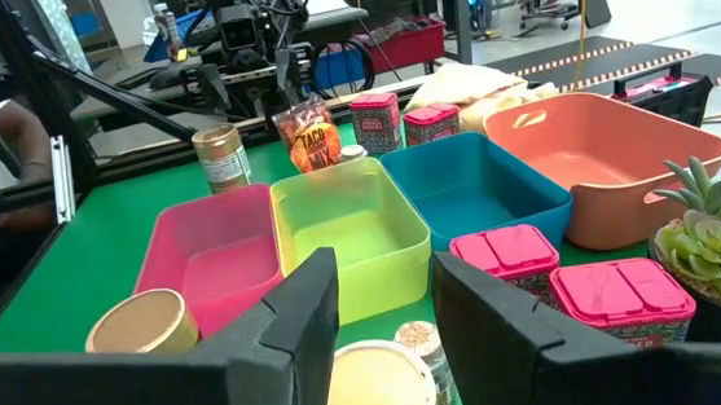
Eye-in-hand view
depth of the surface at (39, 110)
Measure in millimetres.

632 millimeters

Verify: the surface at (475, 302) has smaller depth from the camera than the surface at (430, 61).

yes

Depth reading at the surface at (209, 83) (millimetres)?

527 millimeters

Estimate depth: the surface at (370, 166). Measure in millimetres.

470 millimeters

Could you check if the surface at (574, 241) is closer to the camera than 170 millimeters?

no

